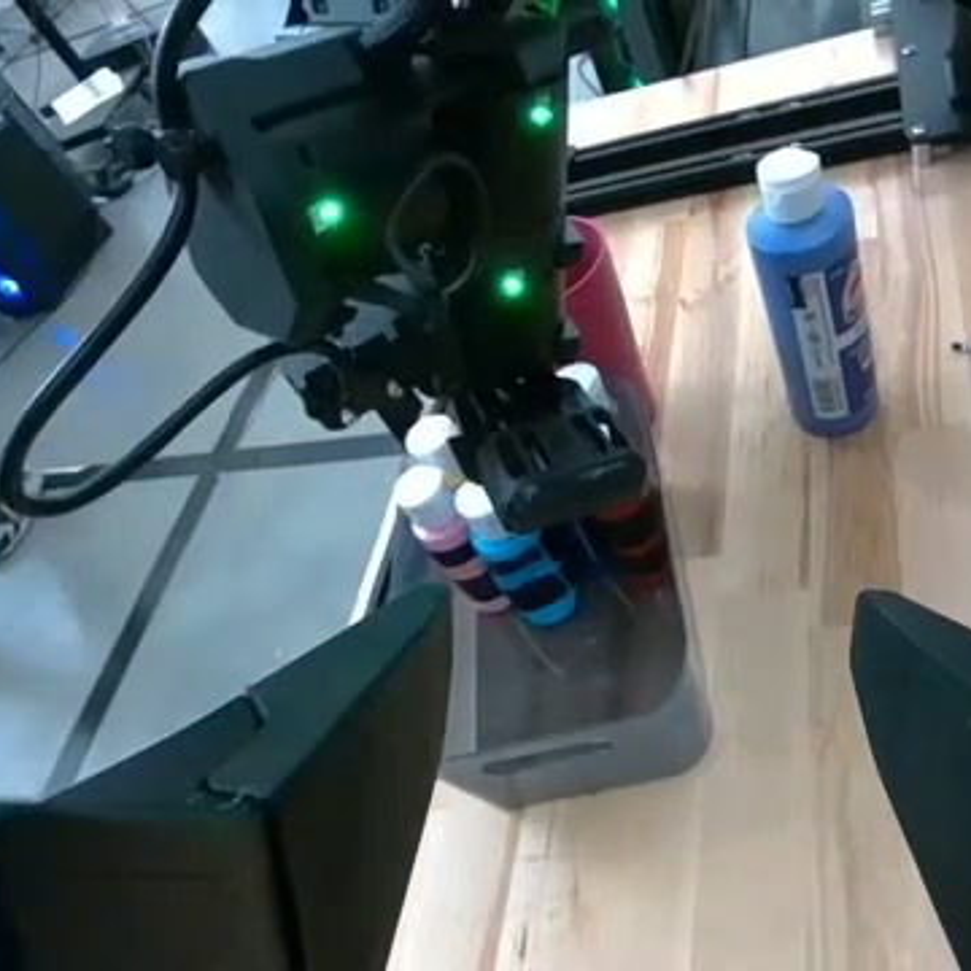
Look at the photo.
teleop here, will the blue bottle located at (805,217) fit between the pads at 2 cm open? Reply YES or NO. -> NO
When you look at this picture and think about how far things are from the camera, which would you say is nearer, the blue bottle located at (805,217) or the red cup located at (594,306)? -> Comparing how far the blue bottle located at (805,217) and the red cup located at (594,306) are from the camera, the nearer is the blue bottle.
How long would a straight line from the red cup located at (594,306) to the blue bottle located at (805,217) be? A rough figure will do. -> Taking depth into account, the red cup located at (594,306) and the blue bottle located at (805,217) are 12 cm apart.
